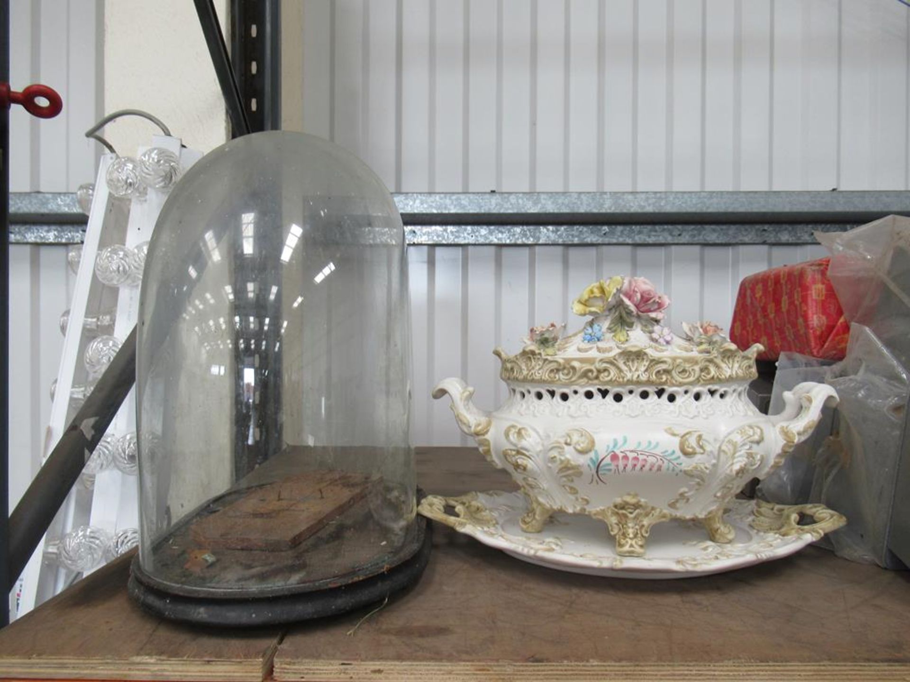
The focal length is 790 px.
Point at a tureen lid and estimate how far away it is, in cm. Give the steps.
Pixel: (627, 345)
Edges: (498, 348), (760, 346)
Apparent size = √((760 − 498)² + (348 − 346)²) = 262 px
True size ≈ 27.0 cm
Distance from the camera = focal length × true size ÷ apparent size = 790 × 27.0 ÷ 262 = 81.4 cm
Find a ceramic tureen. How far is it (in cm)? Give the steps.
Pixel: (633, 422)
Edges: (433, 393), (808, 433)
Apparent size = √((808 − 433)² + (433 − 393)²) = 377 px
True size ≈ 37.3 cm
Distance from the camera = focal length × true size ÷ apparent size = 790 × 37.3 ÷ 377 = 78.2 cm
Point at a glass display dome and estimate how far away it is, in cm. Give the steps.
Pixel: (274, 386)
Edges: (270, 619), (281, 132)
Apparent size = √((281 − 270)² + (619 − 132)²) = 487 px
True size ≈ 52.2 cm
Distance from the camera = focal length × true size ÷ apparent size = 790 × 52.2 ÷ 487 = 84.7 cm
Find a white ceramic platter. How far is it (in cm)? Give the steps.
Pixel: (663, 541)
Edges: (420, 508), (838, 526)
Apparent size = √((838 − 420)² + (526 − 508)²) = 418 px
True size ≈ 43.6 cm
Distance from the camera = focal length × true size ÷ apparent size = 790 × 43.6 ÷ 418 = 82.4 cm
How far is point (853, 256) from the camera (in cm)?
94.1
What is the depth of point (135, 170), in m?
1.181
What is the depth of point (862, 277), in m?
0.934
